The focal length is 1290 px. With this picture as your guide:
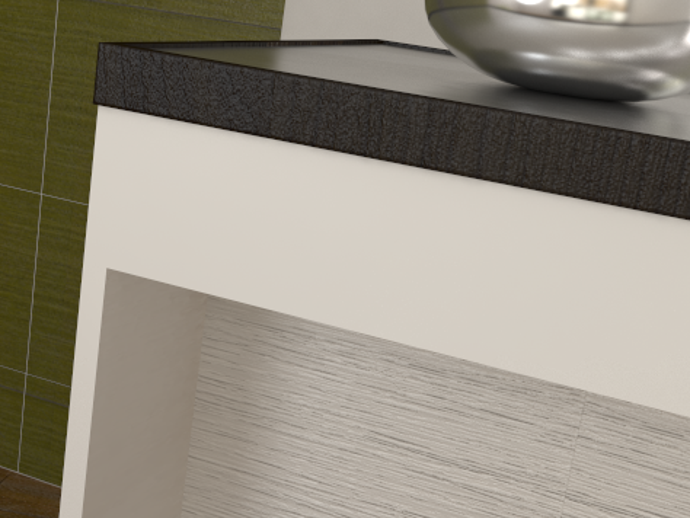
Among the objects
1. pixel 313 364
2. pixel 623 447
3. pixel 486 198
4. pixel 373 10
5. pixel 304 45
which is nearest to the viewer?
pixel 486 198

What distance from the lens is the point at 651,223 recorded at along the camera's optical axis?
3.11 feet

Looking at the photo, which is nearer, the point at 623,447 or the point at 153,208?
the point at 153,208

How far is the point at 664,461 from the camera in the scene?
118 cm

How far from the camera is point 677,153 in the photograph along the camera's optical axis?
0.93 metres

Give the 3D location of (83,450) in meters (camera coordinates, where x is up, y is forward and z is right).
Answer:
(-0.18, 1.17, -0.24)

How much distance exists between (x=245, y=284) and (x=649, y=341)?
0.33 m

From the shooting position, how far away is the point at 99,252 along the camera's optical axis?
3.72 ft

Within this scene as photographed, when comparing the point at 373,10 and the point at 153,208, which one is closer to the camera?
the point at 153,208

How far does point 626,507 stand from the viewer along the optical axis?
120 centimetres

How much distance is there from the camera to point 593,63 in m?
1.15

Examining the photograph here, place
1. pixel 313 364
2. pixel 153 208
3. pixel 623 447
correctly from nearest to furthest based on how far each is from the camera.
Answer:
pixel 153 208 → pixel 623 447 → pixel 313 364

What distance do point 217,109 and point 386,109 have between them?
0.15 m

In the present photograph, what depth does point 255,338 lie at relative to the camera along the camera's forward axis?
1.32 meters

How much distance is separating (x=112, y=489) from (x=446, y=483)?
324 mm

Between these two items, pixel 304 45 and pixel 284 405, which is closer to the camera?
pixel 284 405

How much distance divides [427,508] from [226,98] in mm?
472

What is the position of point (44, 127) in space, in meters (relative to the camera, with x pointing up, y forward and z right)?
(0.28, 2.74, -0.64)

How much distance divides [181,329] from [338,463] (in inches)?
8.2

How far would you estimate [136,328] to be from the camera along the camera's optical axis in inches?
47.5

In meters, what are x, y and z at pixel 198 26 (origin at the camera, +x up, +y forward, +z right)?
(0.46, 2.56, -0.29)

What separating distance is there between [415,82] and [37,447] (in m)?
1.96

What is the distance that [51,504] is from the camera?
279cm
